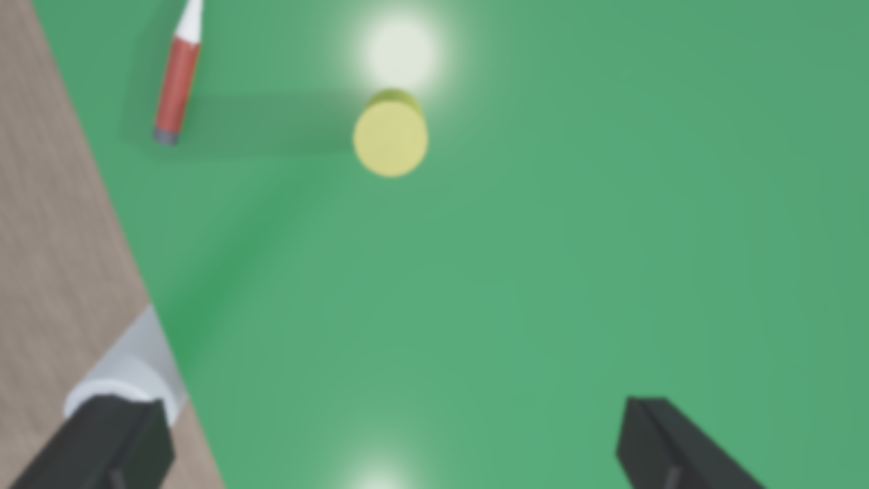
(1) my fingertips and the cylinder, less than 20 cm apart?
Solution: No
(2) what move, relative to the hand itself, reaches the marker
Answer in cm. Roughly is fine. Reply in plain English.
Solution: The fingertips will meet the marker after a gripper-frame move of 15 cm left, 4 cm up and 33 cm forward.
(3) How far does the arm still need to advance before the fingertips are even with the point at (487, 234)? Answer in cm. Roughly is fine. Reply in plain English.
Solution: Depth-wise, along the approach, the point at (487, 234) lies in front of the fingers by 35 cm.
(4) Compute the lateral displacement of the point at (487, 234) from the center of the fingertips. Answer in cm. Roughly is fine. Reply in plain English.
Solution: Seen from the wrist camera, the point at (487, 234) is offset from the fingertips by 7 cm right.
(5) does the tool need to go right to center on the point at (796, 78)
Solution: Yes
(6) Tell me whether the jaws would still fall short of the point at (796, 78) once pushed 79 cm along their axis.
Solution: No
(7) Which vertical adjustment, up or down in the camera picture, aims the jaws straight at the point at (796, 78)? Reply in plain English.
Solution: To point right at the point at (796, 78), the image-frame shift for the gripper is up.
